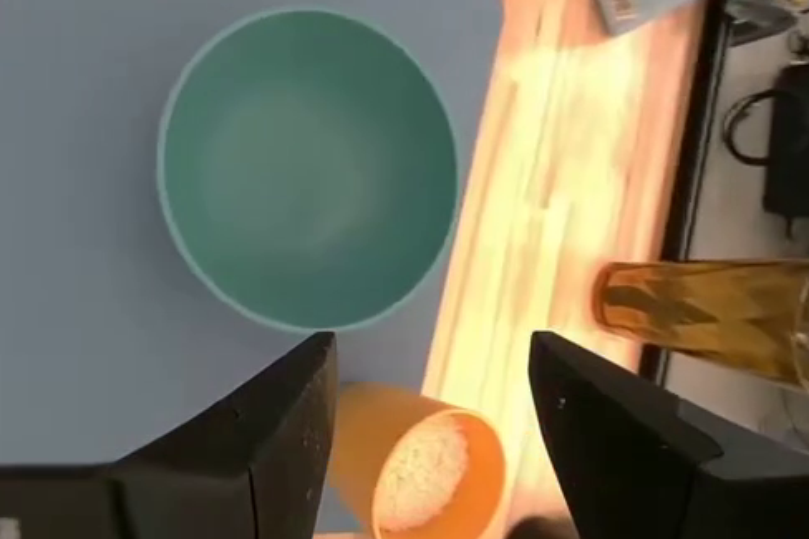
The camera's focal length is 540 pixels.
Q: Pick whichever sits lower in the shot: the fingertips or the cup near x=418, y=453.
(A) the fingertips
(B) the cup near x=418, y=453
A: B
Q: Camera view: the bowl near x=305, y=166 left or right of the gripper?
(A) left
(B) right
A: A
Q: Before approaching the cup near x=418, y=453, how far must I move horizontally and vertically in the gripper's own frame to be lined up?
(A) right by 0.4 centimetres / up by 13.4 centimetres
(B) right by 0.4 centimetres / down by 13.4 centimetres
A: B
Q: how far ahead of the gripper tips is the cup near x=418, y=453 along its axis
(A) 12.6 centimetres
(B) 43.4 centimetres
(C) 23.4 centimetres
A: A
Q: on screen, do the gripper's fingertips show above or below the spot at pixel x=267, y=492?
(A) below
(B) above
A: B
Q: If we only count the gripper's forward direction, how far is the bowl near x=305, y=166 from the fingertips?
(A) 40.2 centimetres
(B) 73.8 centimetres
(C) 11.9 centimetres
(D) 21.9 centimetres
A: D
